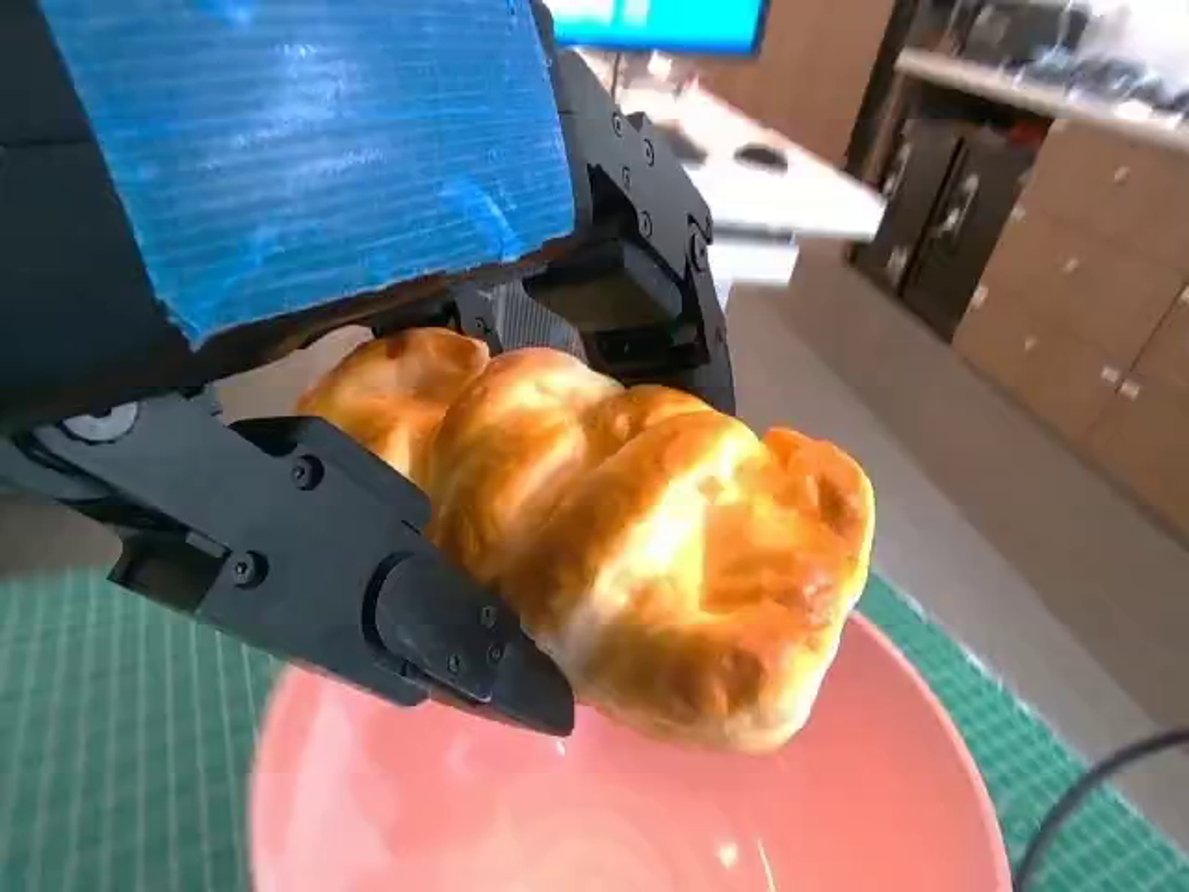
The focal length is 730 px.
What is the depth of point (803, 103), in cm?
299.3
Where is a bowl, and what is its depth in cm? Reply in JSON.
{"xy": [781, 818], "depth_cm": 24.5}
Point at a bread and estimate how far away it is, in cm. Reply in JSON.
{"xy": [651, 539], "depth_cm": 10.4}
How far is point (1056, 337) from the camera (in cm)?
212.6
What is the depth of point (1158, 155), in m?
1.87
